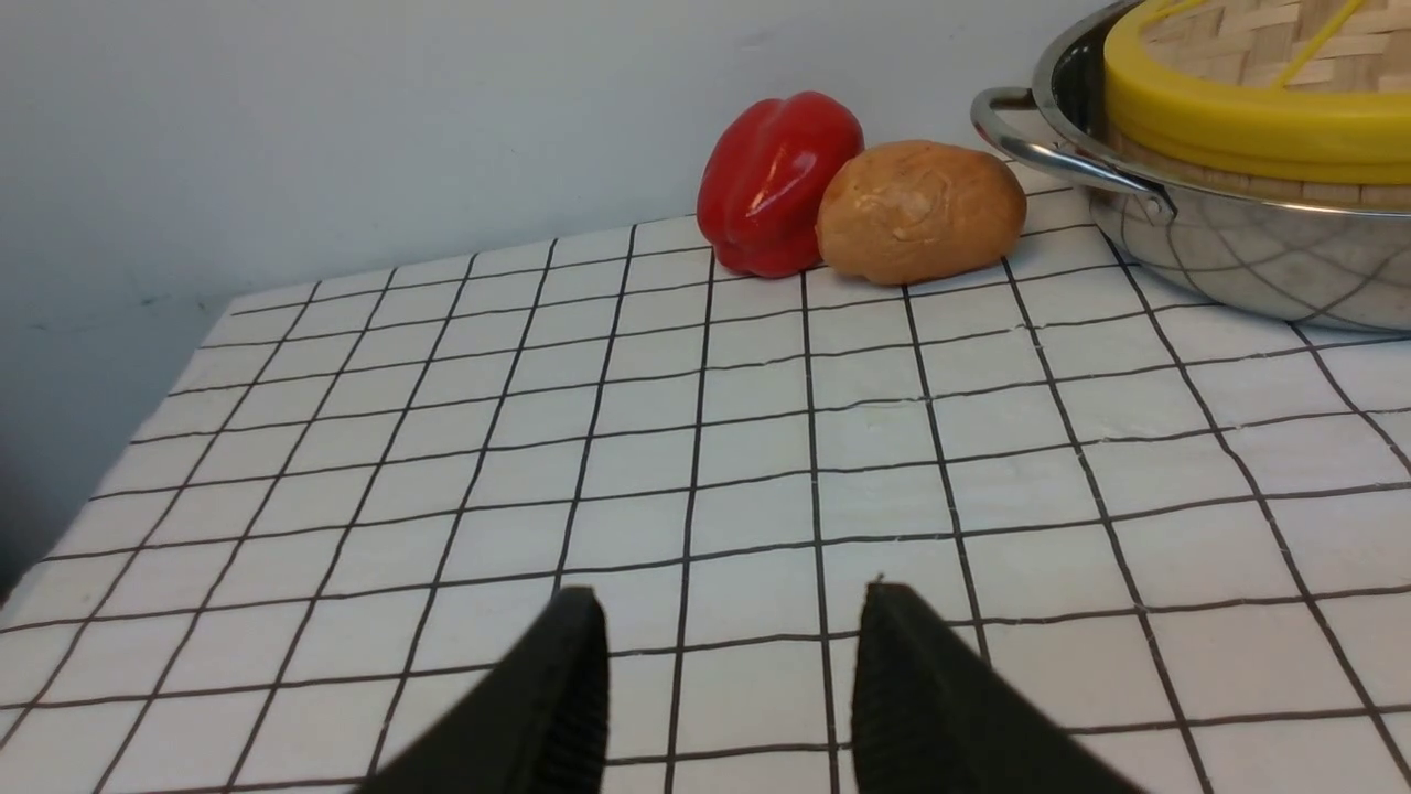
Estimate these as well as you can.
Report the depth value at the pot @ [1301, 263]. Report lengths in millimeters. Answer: 346 millimeters
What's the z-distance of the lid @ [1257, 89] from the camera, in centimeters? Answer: 34.6 centimeters
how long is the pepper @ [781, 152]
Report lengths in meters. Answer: 0.090 meters
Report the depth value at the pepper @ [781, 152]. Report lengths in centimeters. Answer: 45.3 centimeters
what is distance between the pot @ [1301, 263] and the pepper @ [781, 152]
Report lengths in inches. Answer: 8.4 inches
